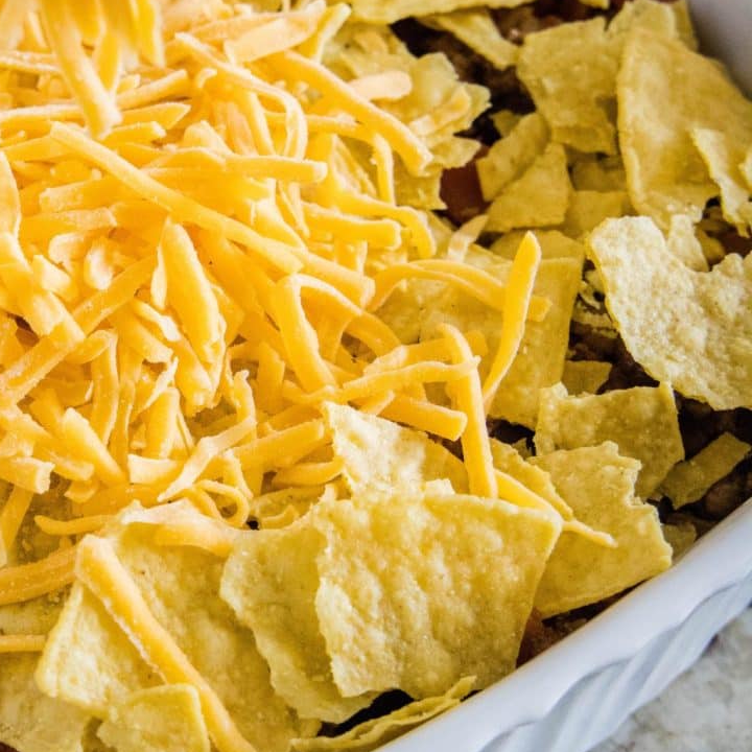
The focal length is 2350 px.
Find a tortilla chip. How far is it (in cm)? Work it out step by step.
Pixel: (194, 628)
Edges: (78, 587), (292, 726)
Size in pixels = √((292 − 78)² + (726 − 587)²) = 255 px
True size ≈ 4.0 cm
Depth = focal length × true size / size in pixels = 2350 × 4.0 / 255 = 36.9 cm
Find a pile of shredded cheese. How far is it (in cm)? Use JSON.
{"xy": [37, 279], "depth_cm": 37.0}
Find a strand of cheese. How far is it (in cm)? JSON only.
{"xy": [157, 643], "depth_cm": 36.1}
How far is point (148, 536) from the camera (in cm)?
36.9
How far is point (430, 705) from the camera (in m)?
0.358
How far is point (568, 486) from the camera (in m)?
0.385
